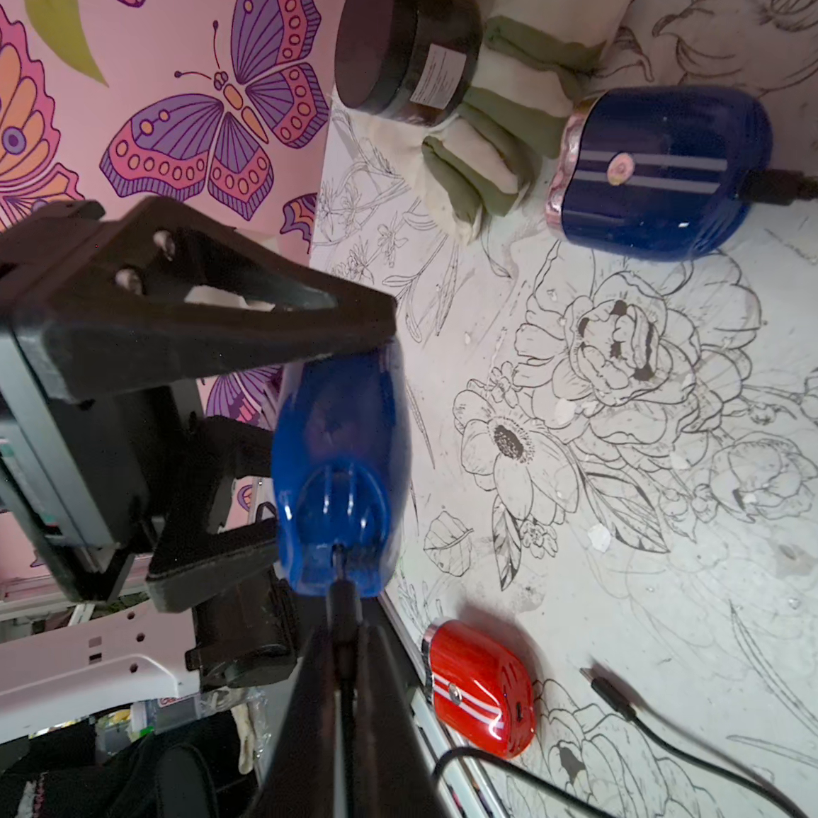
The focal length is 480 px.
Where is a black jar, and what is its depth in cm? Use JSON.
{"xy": [409, 31], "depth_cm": 25.2}
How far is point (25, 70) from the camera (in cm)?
43.5
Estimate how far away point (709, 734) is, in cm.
18.7
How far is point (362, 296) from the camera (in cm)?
12.4
